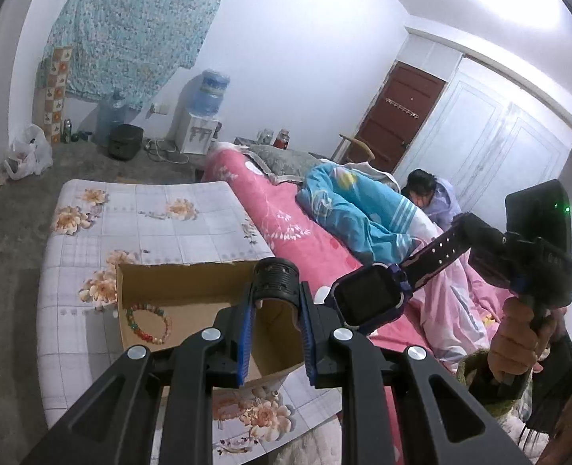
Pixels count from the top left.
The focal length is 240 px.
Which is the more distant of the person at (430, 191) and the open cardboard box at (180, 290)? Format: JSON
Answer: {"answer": "person"}
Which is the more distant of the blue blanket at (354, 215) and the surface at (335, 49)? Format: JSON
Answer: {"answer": "surface at (335, 49)"}
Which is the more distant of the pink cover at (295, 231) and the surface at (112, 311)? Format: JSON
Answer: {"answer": "pink cover at (295, 231)"}
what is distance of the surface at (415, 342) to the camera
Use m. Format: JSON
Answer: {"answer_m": 0.620}
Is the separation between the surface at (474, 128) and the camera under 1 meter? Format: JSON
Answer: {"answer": false}
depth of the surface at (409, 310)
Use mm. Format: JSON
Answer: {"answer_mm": 722}
